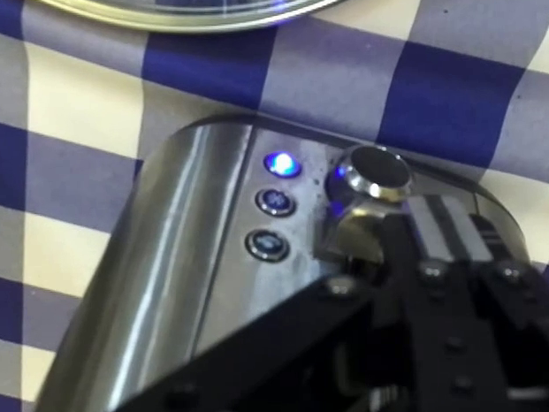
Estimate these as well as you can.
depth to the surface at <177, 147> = 22.6 cm
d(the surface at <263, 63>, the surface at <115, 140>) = 7.0 cm
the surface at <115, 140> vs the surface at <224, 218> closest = The surface at <224, 218>
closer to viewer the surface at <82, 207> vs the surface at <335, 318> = The surface at <335, 318>
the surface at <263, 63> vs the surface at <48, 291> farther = The surface at <48, 291>
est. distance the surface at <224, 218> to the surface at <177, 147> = 4.8 cm
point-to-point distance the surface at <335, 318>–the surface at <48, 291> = 23.3 cm
